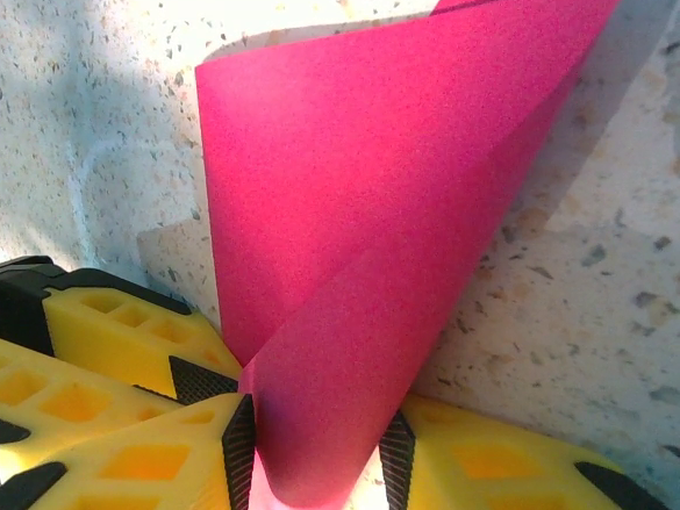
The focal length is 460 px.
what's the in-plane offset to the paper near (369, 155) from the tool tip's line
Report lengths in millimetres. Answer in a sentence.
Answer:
To face the paper head-on, the hand should translate 9 mm right and 52 mm up.
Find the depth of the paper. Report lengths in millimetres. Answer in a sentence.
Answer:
Measured from the camera, the paper is 78 mm away.
